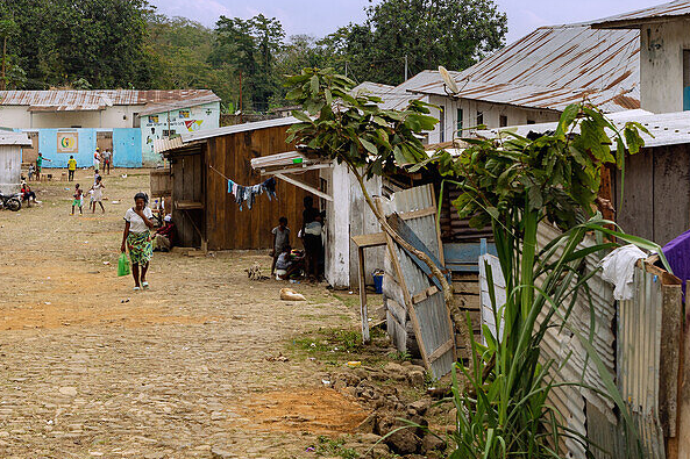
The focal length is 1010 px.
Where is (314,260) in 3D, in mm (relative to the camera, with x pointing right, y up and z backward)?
(-603, -618, -19837)

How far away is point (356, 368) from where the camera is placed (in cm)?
1085

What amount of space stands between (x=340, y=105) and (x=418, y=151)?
0.67m

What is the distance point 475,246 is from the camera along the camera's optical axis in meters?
10.3

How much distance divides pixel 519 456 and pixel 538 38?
26.6m

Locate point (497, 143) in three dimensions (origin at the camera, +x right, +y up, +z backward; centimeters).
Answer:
(94, 53, -630)

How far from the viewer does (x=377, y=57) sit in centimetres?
4664

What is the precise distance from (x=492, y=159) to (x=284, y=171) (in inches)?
560

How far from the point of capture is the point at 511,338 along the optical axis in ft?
18.8

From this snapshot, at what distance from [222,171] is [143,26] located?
4495 cm

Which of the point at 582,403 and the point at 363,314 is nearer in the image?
the point at 582,403

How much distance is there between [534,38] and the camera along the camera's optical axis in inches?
1228

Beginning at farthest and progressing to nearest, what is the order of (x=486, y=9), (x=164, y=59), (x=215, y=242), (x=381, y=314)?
1. (x=164, y=59)
2. (x=486, y=9)
3. (x=215, y=242)
4. (x=381, y=314)

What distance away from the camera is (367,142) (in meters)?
6.91

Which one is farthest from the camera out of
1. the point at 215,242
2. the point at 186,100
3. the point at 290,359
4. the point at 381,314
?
the point at 186,100

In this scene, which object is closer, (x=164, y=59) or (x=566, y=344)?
(x=566, y=344)

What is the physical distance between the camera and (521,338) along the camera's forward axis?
5602 millimetres

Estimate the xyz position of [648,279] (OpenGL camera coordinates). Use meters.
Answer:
(1.52, -0.25, -5.17)

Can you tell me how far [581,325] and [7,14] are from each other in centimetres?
6030

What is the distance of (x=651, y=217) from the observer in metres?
8.30

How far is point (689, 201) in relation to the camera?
8.08m

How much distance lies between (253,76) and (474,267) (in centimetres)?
6203

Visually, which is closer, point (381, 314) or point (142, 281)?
point (381, 314)
